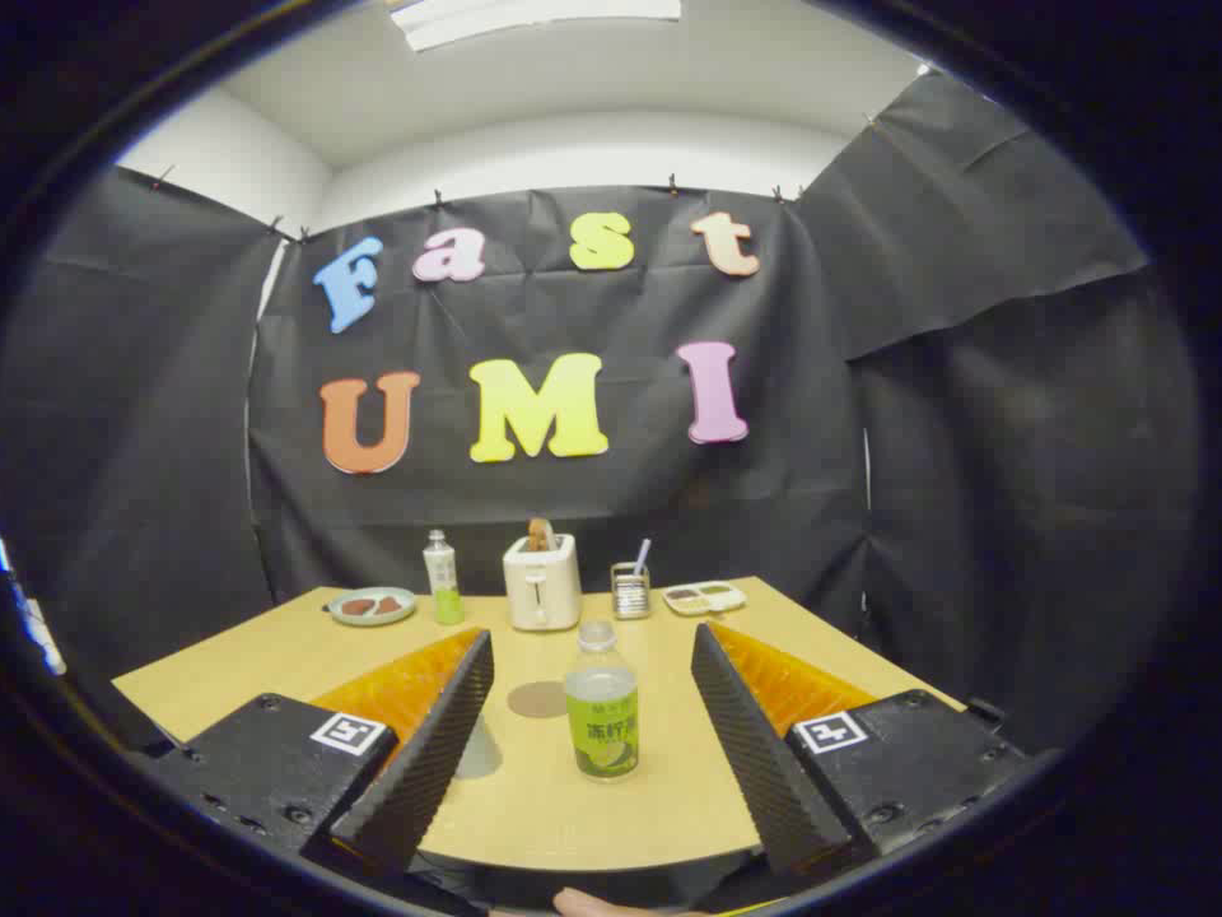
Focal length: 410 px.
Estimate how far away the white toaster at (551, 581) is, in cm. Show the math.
Actual span ≈ 12.0 cm
Opposite edges: (507, 587), (578, 579)
Apparent span = √((578 − 507)² + (587 − 579)²) = 71 px
Distance from the camera = focal length × actual span / apparent span = 410 × 12.0 / 71 = 69.3 cm
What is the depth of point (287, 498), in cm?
88.4
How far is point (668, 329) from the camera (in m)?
0.976
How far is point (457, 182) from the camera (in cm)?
101.7
